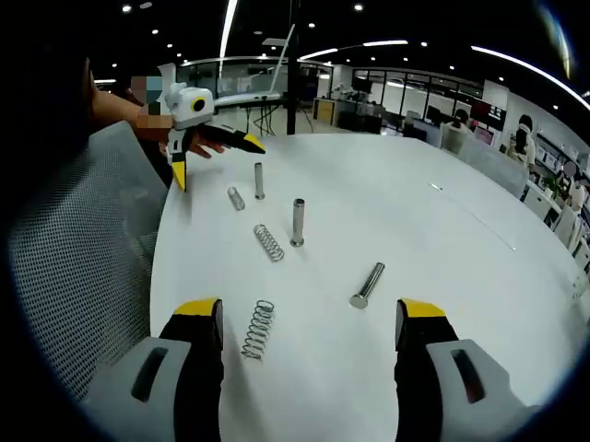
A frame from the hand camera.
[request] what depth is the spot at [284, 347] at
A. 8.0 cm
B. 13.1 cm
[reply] B
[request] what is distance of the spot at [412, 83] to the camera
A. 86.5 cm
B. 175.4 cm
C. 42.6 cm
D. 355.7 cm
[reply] D
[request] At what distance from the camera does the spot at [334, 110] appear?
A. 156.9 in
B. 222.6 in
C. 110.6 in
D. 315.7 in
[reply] A
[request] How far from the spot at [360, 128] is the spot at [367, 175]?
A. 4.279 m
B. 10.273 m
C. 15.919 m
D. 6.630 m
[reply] A
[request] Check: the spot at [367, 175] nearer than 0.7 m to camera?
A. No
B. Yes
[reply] B
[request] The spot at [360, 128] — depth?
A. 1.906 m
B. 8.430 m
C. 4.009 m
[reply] C
